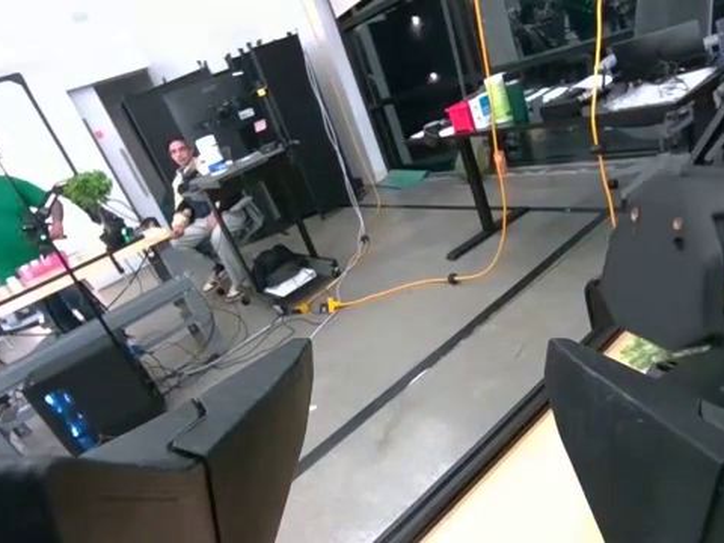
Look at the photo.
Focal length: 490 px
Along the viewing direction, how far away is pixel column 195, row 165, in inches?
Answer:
145.7 inches
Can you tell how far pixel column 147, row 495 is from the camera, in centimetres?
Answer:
4.9 centimetres
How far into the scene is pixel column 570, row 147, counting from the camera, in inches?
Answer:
174.0 inches
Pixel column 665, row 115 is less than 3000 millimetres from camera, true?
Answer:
yep
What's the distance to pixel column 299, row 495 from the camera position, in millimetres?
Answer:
1881 millimetres
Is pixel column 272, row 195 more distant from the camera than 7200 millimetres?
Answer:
nope
